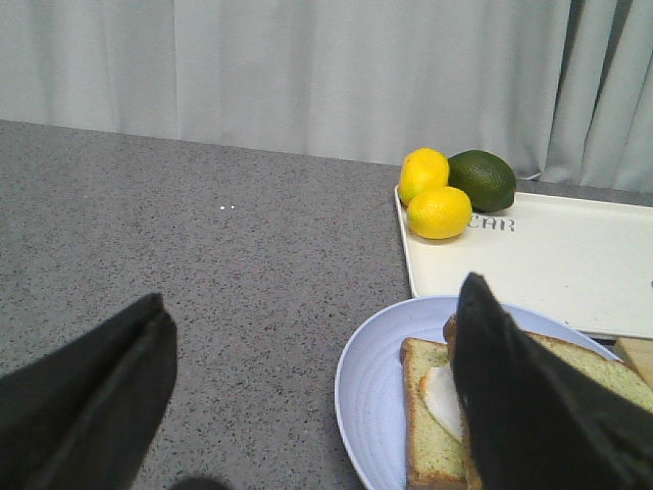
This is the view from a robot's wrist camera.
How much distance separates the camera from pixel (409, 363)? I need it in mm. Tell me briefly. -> In this image, the depth of pixel (409, 363) is roughly 354 millimetres.
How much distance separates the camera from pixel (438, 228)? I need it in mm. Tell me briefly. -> In this image, the depth of pixel (438, 228) is roughly 527 millimetres.
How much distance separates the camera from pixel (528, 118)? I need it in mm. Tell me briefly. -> In this image, the depth of pixel (528, 118) is roughly 690 millimetres.
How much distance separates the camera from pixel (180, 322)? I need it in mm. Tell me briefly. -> In this image, the depth of pixel (180, 322) is roughly 399 millimetres.
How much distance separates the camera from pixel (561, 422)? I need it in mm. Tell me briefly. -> In this image, the depth of pixel (561, 422) is roughly 75 millimetres.
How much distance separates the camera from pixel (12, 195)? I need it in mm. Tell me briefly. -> In this image, the depth of pixel (12, 195) is roughly 536 millimetres.
